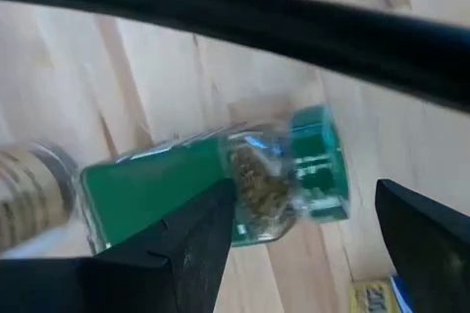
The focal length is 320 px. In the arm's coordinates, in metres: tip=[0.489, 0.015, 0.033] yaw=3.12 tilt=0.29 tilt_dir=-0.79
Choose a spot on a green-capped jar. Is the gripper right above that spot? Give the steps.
Green-capped jar: at (250, 190)
Where the gripper would land: (309, 187)
Error right in the image ≈ -0.021 m
Error up in the image ≈ -0.001 m
Image right, in the arm's axes = (cos(yaw), sin(yaw)) = (cos(3.12), sin(3.12)) = (-1.000, 0.022)
Image up, in the arm's axes = (-sin(yaw), cos(yaw)) = (-0.022, -1.000)
Move = error right · image right + error up · image up = -0.021 · (-1.000, 0.022) + (-0.001) · (-0.022, -1.000) = (0.021, 0.001) m
New position = tip + move = (0.489, 0.015) + (0.021, 0.001) = (0.510, 0.016) m
Length of the move = √(0.021² + 0.001²) = 0.021 m
Lined up (within 0.02 m)? 0.021 ≥ 0.02, so no
